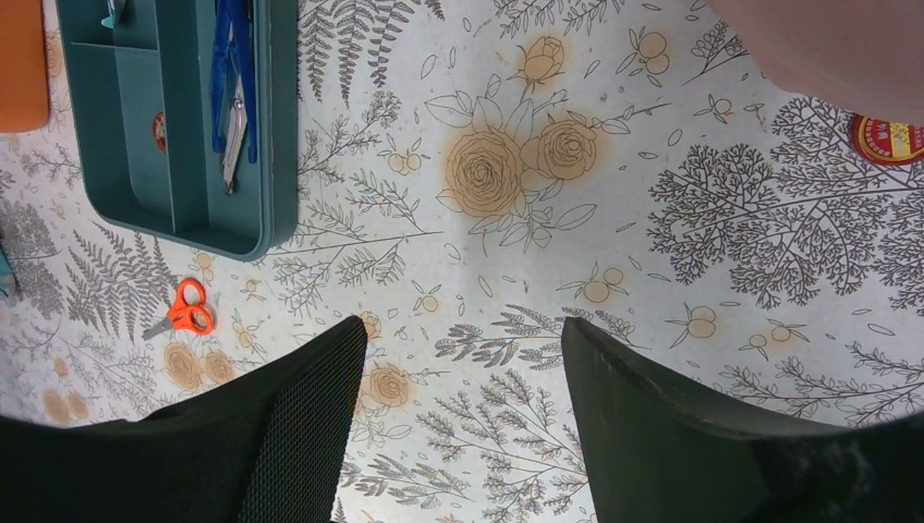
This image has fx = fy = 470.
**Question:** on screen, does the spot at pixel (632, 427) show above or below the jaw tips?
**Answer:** below

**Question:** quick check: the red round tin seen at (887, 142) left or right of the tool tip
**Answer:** right

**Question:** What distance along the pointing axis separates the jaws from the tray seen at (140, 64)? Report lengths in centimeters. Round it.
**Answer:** about 20 cm

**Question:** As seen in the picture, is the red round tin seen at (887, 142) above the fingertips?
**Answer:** yes

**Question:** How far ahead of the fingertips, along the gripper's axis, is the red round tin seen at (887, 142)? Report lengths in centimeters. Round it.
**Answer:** about 5 cm

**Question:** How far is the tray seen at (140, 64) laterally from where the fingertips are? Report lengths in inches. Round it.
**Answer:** left by 8 in

